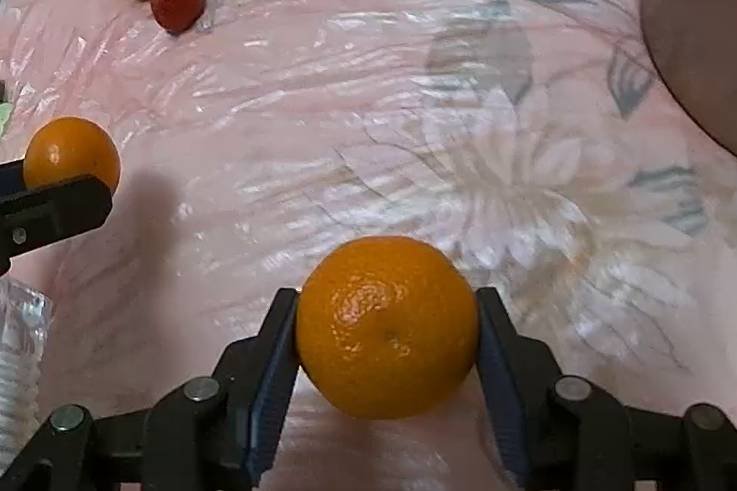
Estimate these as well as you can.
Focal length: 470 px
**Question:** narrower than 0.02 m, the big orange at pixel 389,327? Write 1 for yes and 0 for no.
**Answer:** 0

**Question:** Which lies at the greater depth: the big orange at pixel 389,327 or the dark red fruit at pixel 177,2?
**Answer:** the dark red fruit

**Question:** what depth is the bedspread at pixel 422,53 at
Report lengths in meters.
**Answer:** around 0.196 m

